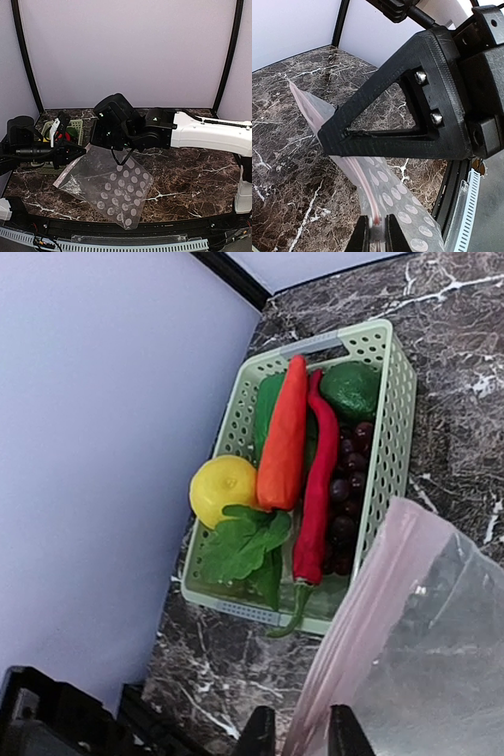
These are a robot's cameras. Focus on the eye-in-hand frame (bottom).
The actual distance between the food near [286, 448] and the basket near [400, 406] is close to 11.6 centimeters.
The food near [286, 448] is roughly 3.7 centimeters across.
